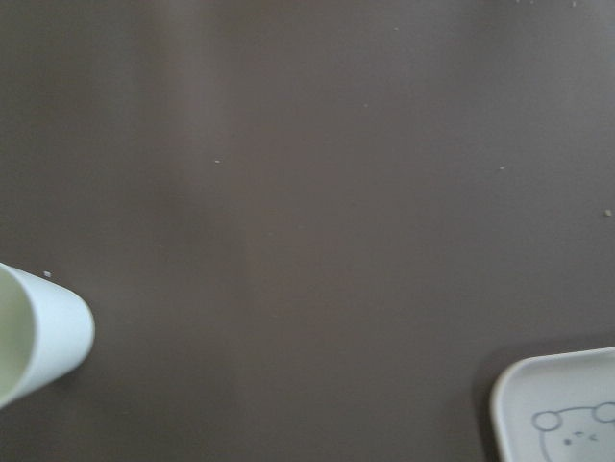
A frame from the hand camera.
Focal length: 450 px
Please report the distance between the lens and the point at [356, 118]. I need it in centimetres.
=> 32.6 centimetres
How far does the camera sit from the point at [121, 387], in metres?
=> 0.288 metres
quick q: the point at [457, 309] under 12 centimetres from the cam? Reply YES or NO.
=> NO
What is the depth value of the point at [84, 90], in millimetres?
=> 326 millimetres
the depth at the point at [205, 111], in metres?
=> 0.325 metres
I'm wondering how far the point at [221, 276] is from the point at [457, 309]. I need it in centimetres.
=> 16.1 centimetres
